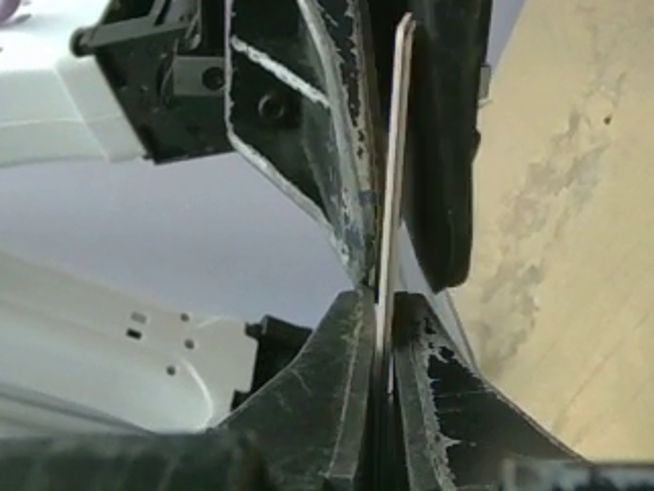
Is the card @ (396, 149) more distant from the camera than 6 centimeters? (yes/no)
yes
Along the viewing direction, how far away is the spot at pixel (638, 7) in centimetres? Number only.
49.2
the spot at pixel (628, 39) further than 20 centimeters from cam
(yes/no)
yes
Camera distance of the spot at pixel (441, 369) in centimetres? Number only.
10.5
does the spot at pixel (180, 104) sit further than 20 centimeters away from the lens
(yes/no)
yes
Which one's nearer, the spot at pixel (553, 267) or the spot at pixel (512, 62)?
spot at pixel (553, 267)
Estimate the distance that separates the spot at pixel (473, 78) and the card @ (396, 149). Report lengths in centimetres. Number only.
2.3
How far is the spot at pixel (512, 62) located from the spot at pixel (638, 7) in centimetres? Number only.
18.3
